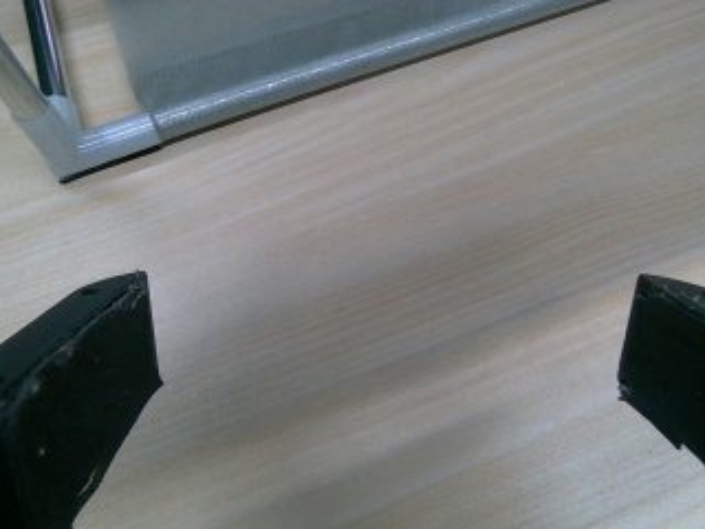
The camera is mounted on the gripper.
<question>Distance of point (377, 117) from the lens?</question>
<answer>6.7 inches</answer>
<question>Where along the depth axis is point (490, 307), counting from the camera?</question>
<answer>5.6 inches</answer>
<question>How far away does point (485, 175) sit from the point where this was shot?</question>
<answer>6.3 inches</answer>
